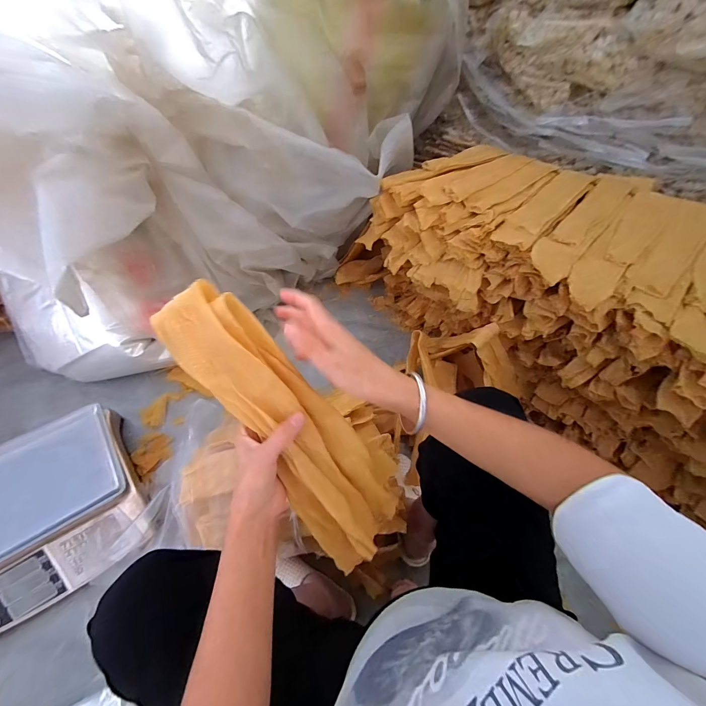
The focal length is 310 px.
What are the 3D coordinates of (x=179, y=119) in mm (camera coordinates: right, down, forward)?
(-441, -592, 798)

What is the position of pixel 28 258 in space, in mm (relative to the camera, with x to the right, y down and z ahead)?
(-630, -184, 611)

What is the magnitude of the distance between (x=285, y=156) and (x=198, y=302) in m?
0.645

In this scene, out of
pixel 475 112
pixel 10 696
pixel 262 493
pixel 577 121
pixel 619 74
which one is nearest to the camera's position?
pixel 262 493

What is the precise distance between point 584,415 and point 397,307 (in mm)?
579

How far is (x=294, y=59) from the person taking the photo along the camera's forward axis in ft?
2.470

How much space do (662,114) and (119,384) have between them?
4.955 feet

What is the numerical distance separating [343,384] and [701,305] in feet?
2.126

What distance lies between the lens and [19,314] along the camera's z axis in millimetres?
783

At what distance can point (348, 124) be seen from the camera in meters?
0.810

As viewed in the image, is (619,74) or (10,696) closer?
(10,696)

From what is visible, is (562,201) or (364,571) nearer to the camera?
(364,571)

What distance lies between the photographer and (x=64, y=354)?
2.527 feet

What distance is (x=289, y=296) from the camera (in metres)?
0.335

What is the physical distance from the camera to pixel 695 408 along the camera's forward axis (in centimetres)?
52.7

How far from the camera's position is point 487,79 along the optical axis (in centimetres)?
89.9

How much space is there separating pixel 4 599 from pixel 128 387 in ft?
1.551

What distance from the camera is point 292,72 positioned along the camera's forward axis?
765 millimetres

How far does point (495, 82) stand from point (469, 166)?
14.95 inches

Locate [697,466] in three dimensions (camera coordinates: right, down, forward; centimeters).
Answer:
(67.9, 22.4, 62.0)

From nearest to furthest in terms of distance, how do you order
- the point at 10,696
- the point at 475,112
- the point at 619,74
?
the point at 10,696
the point at 619,74
the point at 475,112

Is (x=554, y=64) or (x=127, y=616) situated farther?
(x=554, y=64)

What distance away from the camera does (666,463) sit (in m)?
0.694
